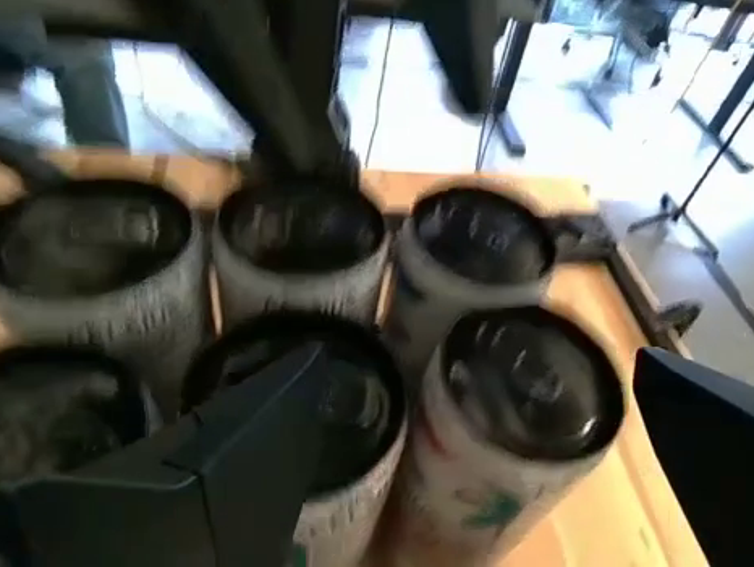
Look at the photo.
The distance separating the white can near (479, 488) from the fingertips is 5.1 cm.
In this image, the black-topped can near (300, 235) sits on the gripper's left.
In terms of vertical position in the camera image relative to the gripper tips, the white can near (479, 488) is further down.
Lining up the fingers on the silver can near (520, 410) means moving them 0.9 cm to the right and 2.7 cm down.
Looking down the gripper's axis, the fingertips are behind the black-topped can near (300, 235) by 6.3 cm.
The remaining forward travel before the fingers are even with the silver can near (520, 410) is 2.3 cm.
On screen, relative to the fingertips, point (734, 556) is lower.
